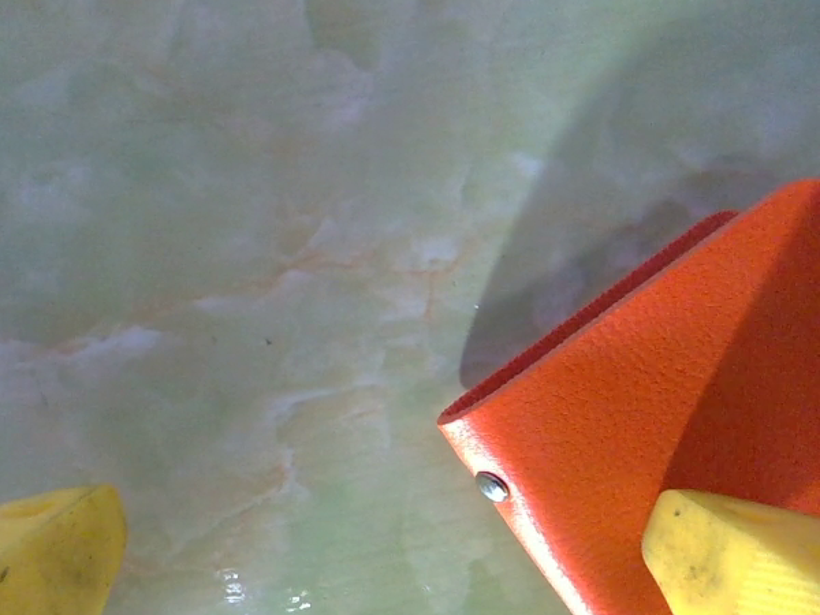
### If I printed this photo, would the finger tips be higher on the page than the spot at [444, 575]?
Yes

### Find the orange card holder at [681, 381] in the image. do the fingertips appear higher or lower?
Lower

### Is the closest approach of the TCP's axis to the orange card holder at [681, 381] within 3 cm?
No

